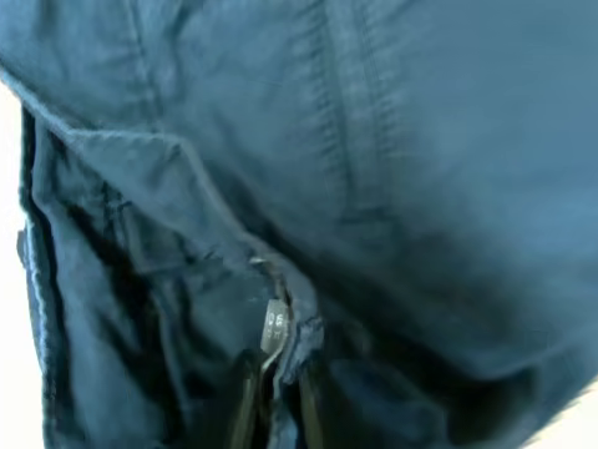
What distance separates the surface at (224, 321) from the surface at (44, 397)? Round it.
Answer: Approx. 7cm
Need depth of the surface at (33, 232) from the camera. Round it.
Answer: Approx. 13cm
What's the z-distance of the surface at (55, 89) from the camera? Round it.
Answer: Approx. 14cm
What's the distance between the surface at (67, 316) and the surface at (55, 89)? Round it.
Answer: Approx. 8cm
